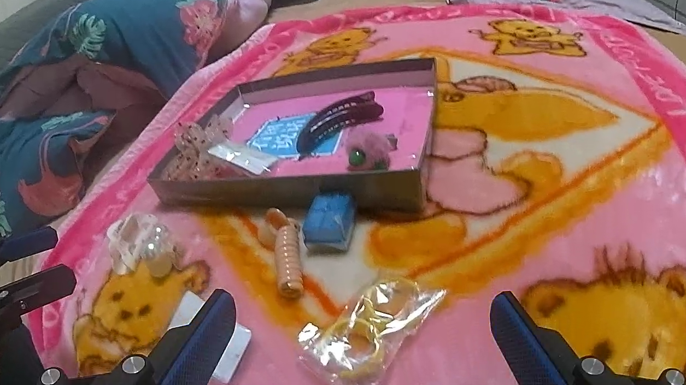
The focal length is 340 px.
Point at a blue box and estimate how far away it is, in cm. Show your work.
Location: (327, 228)
Opposite edges: (303, 222), (355, 222)
Size in the image = 355 - 303 = 52 px
Real size ≈ 3.8 cm
Depth = focal length · real size / size in the image = 340 · 3.8 / 52 = 24.8 cm
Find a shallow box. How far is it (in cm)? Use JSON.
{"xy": [267, 112], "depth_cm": 45.4}
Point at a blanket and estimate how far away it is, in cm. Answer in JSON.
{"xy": [594, 184], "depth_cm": 23.5}
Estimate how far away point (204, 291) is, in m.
0.233
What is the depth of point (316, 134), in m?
0.345
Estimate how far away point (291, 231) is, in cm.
25.4
